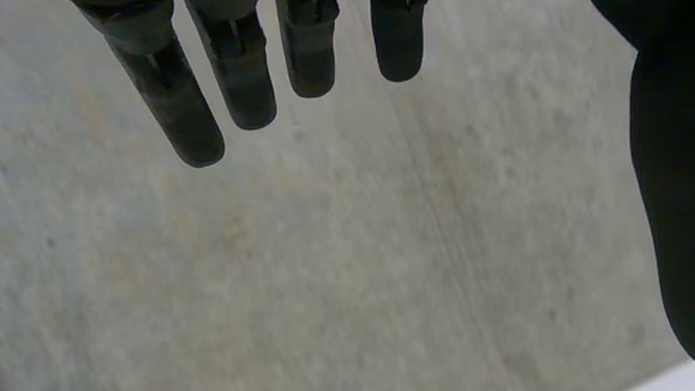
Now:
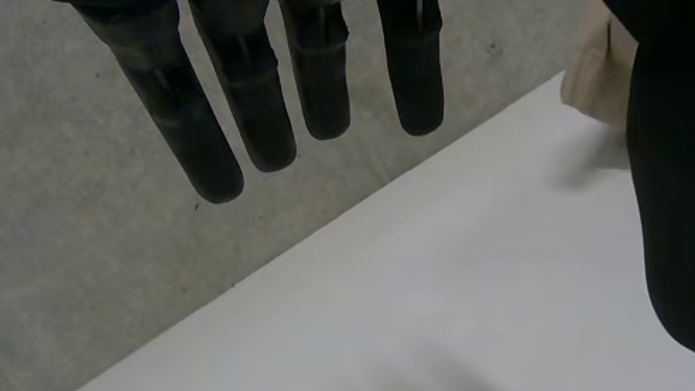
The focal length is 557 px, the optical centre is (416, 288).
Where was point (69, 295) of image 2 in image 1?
out of view
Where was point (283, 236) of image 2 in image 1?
out of view
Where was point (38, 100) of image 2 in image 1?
[263, 345]
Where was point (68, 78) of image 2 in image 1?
[289, 330]
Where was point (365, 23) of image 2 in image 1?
[528, 304]
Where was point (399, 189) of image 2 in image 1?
out of view
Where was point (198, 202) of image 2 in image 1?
out of view
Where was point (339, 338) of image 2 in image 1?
out of view
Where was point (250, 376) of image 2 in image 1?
out of view
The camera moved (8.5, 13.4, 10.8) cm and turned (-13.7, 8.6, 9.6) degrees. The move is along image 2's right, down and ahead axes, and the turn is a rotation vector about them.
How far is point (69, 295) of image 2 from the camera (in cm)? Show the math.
Match in image 1: out of view, so can't triangulate
Depth by eye ≈ 59.4 cm
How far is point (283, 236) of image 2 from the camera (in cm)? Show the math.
Match in image 1: out of view, so can't triangulate
Depth by eye ≈ 66.7 cm
